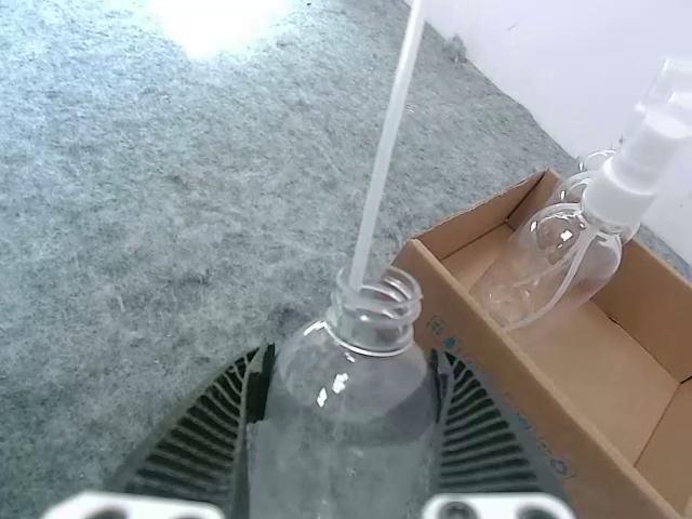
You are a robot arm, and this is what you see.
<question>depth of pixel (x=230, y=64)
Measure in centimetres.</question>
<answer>42.1 centimetres.</answer>
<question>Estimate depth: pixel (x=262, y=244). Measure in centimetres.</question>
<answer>30.2 centimetres.</answer>
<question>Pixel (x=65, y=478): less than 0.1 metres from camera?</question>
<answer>No.</answer>
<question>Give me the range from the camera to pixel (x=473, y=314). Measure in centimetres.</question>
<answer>24.2 centimetres.</answer>
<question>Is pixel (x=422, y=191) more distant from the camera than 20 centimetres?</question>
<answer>Yes.</answer>
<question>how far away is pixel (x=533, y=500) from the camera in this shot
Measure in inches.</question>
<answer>3.0 inches.</answer>
